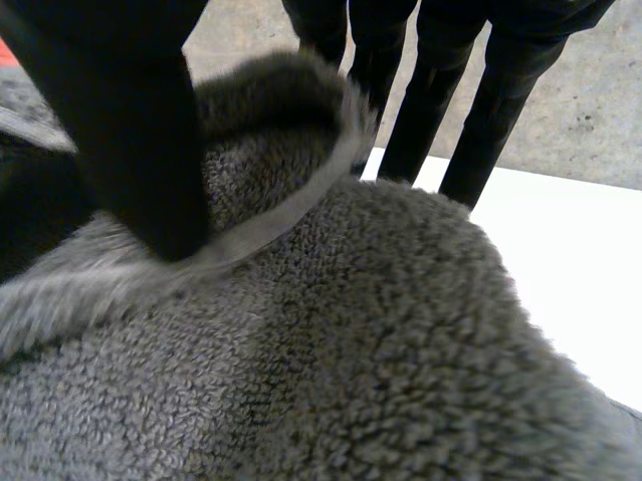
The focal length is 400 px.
<question>how far away is the spot at pixel (x=619, y=190) from the camera in this shot
(1) 18.9 inches
(2) 11.7 inches
(3) 7.2 inches
(4) 4.5 inches</question>
<answer>1</answer>
<question>What's the spatial distance between the spot at pixel (x=267, y=40) and the spot at pixel (x=619, y=190)?
(1) 31.6 inches
(2) 21.0 inches</question>
<answer>2</answer>
<question>Is the gap between the camera and the spot at pixel (x=547, y=78) smaller than 7.7 inches?
(1) No
(2) Yes</question>
<answer>1</answer>
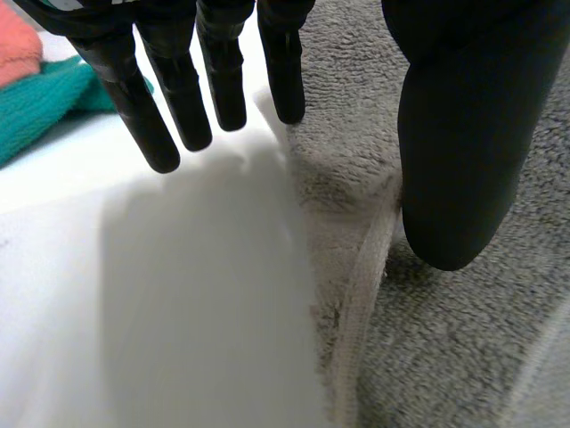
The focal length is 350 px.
<question>how far away is the spot at pixel (x=17, y=69) from the camera in this shot
(1) 10.5 inches
(2) 41.8 inches
(3) 26.3 inches
(4) 16.6 inches</question>
<answer>1</answer>
<question>What's the spatial distance between the spot at pixel (x=30, y=85) and the spot at pixel (x=17, y=69)?
(1) 2.5 inches
(2) 0.7 inches
(3) 5.0 inches
(4) 1.3 inches</question>
<answer>4</answer>
<question>Is the gap between the camera and the spot at pixel (x=30, y=85) smaller than 17 inches?
(1) Yes
(2) No</question>
<answer>1</answer>
